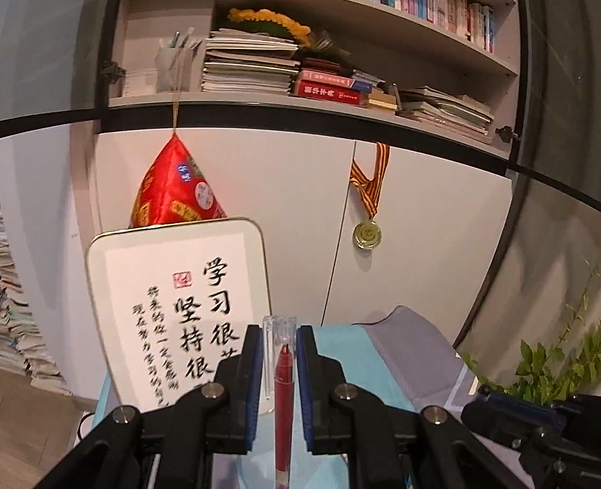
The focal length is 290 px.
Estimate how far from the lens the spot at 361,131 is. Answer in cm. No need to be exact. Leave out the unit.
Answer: 57
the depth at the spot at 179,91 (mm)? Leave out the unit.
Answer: 457
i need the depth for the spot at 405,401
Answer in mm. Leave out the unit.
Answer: 362
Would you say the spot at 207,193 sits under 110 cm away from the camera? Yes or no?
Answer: yes
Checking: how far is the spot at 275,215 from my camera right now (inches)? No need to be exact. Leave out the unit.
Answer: 23
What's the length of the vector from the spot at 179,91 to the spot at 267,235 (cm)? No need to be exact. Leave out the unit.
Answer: 34
